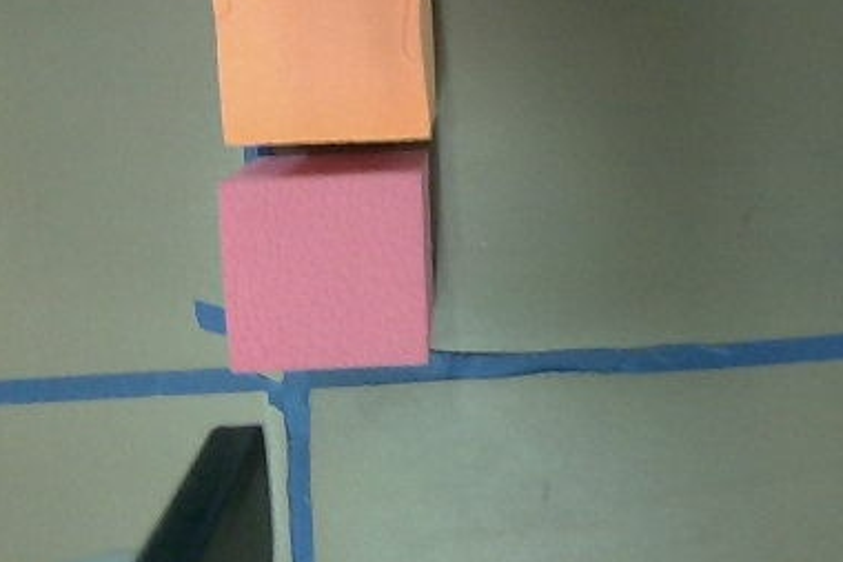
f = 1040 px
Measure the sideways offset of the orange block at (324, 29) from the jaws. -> The left-right offset of the orange block at (324, 29) with respect to the end effector is 6.7 centimeters to the left.
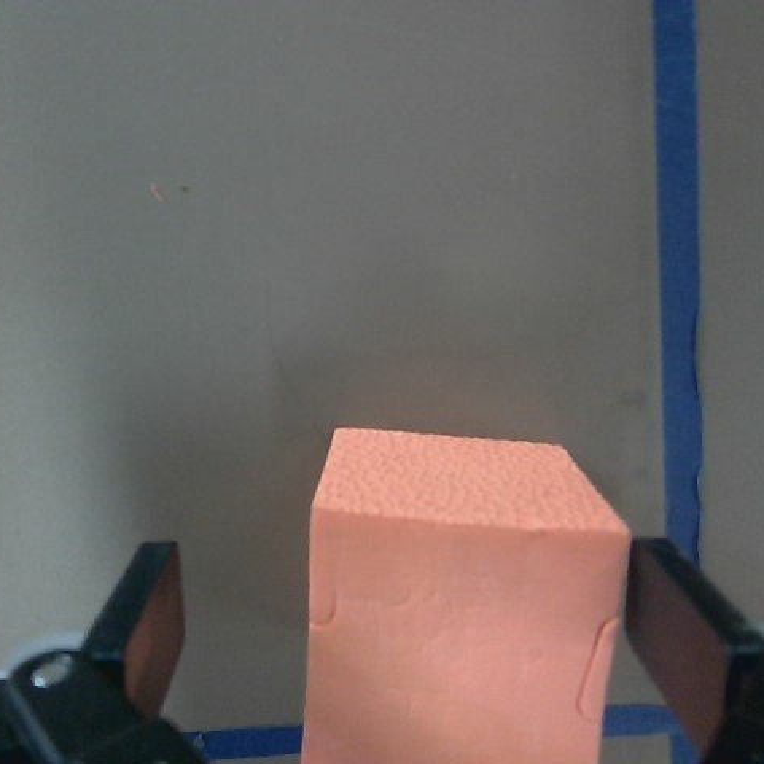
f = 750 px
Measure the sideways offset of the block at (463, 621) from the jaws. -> The left-right offset of the block at (463, 621) with respect to the end effector is 1.1 centimeters to the right.
